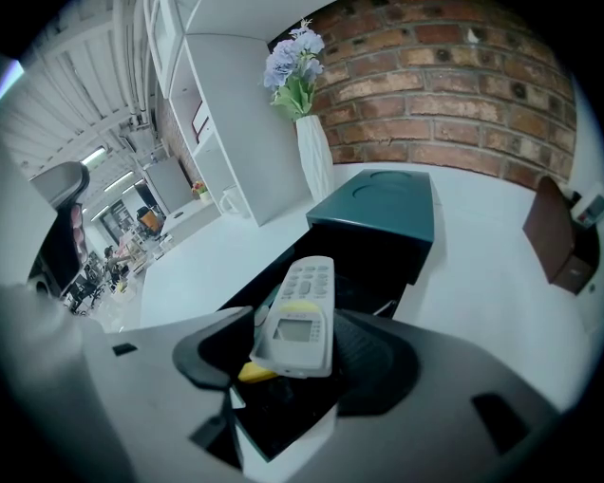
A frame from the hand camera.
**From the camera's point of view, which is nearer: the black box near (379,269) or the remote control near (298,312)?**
The remote control

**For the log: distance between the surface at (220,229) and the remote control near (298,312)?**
About 16.9 inches

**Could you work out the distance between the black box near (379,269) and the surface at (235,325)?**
About 6.3 inches

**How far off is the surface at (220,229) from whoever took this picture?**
About 16.6 inches

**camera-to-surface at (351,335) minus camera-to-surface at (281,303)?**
About -1.2 inches

